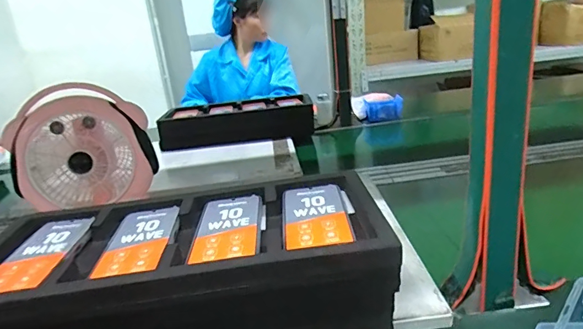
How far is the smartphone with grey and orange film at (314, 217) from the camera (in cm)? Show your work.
Edge pixels: (282, 221), (348, 212)
Real span ≈ 8.3 cm
Span in the image = √((348 - 282)² + (221 - 212)²) = 67 px
Focal length ≈ 430 px
Distance = focal length · real span / span in the image = 430 · 8.3 / 67 = 53.3 cm
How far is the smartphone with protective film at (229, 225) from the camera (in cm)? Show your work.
Edge pixels: (186, 263), (260, 198)
Real span ≈ 12.3 cm
Span in the image = √((260 - 186)² + (263 - 198)²) = 98 px
Distance = focal length · real span / span in the image = 430 · 12.3 / 98 = 54.0 cm
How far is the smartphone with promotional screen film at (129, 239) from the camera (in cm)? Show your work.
Edge pixels: (89, 278), (179, 208)
Real span ≈ 13.9 cm
Span in the image = √((179 - 89)² + (278 - 208)²) = 114 px
Distance = focal length · real span / span in the image = 430 · 13.9 / 114 = 52.4 cm
